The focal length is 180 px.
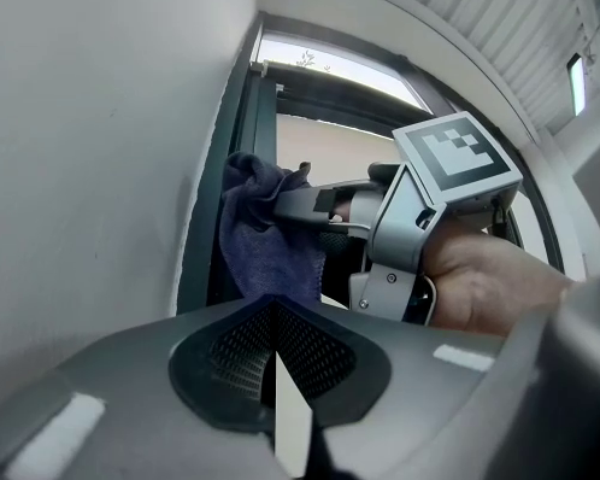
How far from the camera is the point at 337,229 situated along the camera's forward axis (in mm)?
143

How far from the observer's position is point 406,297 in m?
0.105

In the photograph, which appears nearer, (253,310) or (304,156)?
(253,310)

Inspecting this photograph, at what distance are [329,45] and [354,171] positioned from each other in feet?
3.313

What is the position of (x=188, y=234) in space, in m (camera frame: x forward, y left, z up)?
(0.157, 0.107, 0.003)

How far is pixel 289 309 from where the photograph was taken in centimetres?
9.6

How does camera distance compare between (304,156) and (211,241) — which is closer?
(211,241)

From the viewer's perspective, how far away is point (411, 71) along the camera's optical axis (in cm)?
73.8

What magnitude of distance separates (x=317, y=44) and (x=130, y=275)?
1.300 metres

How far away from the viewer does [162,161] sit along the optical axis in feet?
0.351

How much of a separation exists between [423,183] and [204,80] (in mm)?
253

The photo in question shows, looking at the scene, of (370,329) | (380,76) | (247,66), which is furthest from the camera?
(380,76)

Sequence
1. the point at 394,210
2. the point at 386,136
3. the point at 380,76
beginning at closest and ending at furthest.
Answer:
the point at 394,210
the point at 386,136
the point at 380,76

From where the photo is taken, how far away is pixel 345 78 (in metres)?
0.320

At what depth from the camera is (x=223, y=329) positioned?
69 mm

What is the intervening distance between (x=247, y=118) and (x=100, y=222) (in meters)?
0.246

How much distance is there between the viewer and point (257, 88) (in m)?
0.257

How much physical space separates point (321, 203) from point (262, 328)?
0.100 m

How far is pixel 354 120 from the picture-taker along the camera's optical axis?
0.397m

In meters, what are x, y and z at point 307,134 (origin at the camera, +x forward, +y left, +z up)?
(0.367, -0.023, 0.235)

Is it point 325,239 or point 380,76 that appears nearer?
point 325,239

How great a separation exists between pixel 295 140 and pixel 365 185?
0.286 m

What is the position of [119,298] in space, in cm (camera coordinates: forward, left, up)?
(7.6, 10.3, -4.0)
